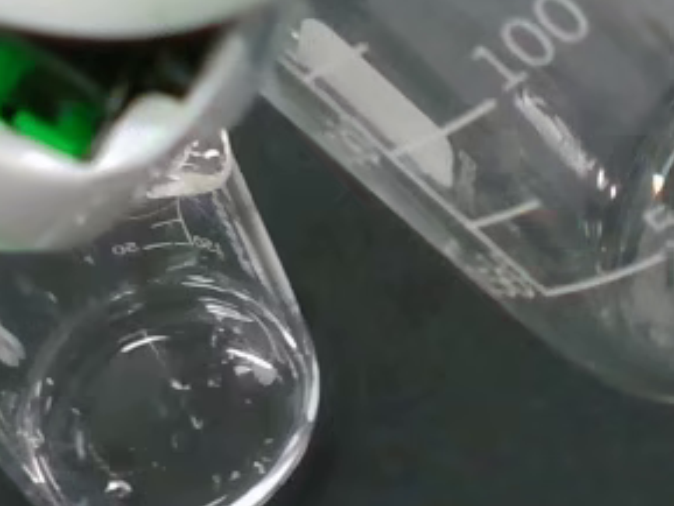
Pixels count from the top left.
Tell me how far into the scene the point at (234, 369) sits, measured from the camera.
=> About 28.4 cm
distance camera the point at (194, 287)
=> About 28.8 cm
I want to know how far the point at (194, 287) is from the point at (220, 427).
=> About 3.0 cm
Tell me if the point at (376, 395) is beyond 70 cm from the camera.
=> No
I'd like the distance from the camera to the point at (220, 427).
=> About 27.7 cm
How far are the point at (416, 320) and the point at (234, 369) from each other?
=> About 3.8 cm
